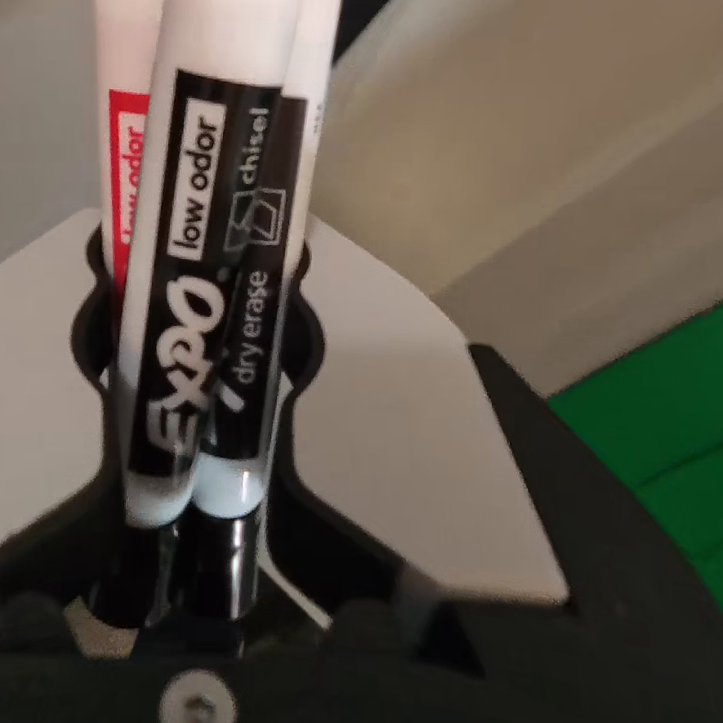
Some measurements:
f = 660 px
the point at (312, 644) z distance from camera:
425mm
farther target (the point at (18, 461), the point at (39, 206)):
The point at (39, 206)
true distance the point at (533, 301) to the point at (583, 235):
27mm
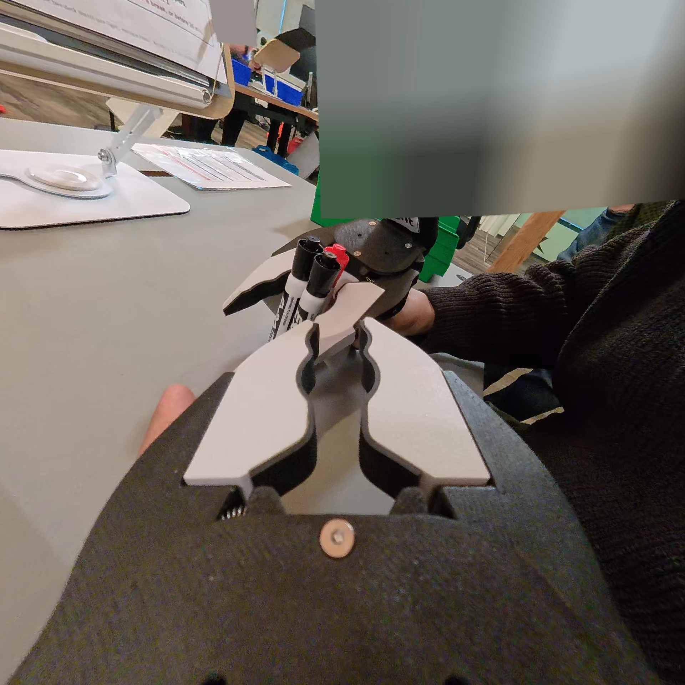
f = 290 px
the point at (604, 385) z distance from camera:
224mm
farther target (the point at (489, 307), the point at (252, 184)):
The point at (252, 184)
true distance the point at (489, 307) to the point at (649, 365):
128mm
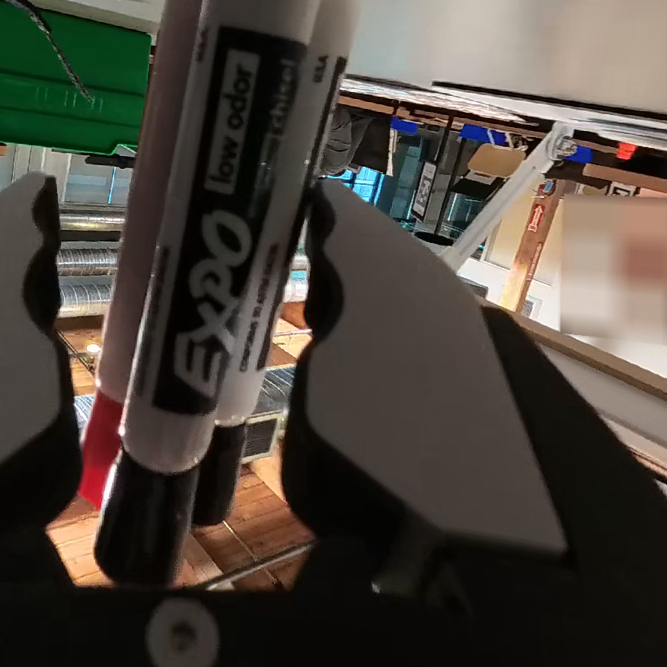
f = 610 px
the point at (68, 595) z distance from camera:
55mm
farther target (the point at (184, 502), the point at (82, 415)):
The point at (82, 415)
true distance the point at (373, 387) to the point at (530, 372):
22mm
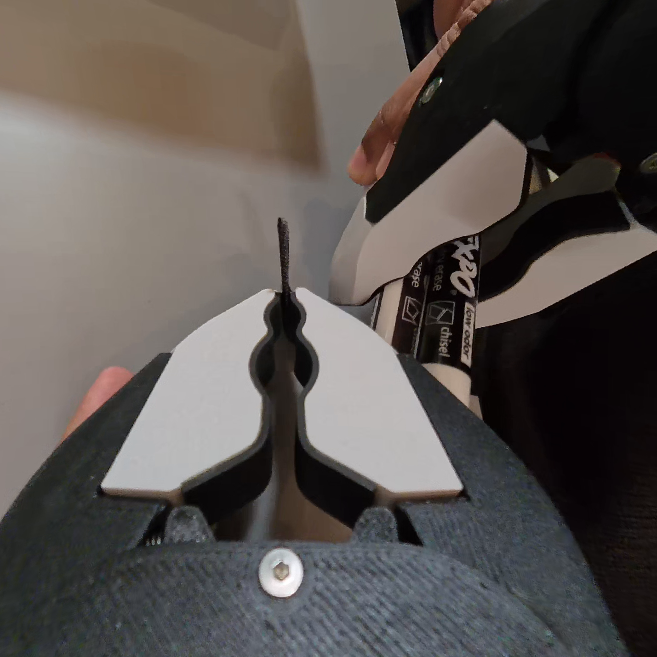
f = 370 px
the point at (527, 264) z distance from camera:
129mm
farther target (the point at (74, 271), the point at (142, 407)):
The point at (74, 271)
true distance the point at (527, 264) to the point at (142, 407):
122mm
